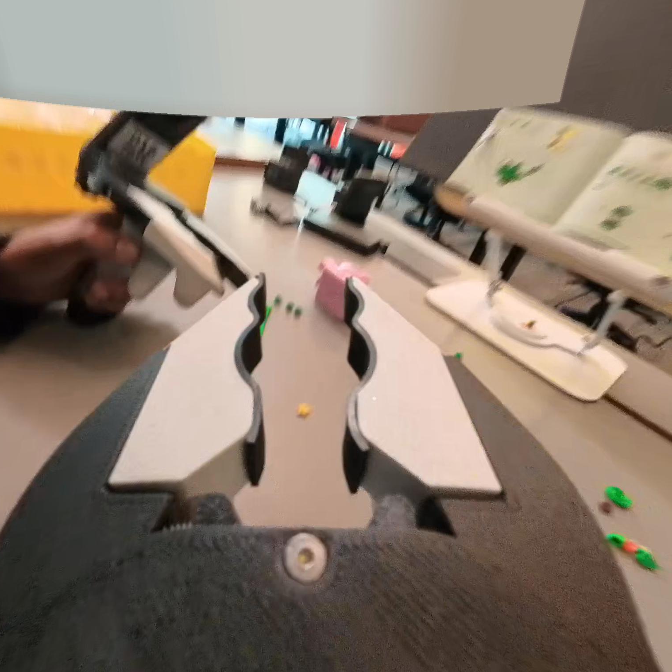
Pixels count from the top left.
### Estimate depth: the yellow bin at (34, 171).
Approximately 0.374 meters

### Of the stand at (538, 226) and point (416, 370), which has the smaller depth?
Point (416, 370)

### Where along the depth axis is point (467, 622), counting from the camera?
Approximately 0.048 meters

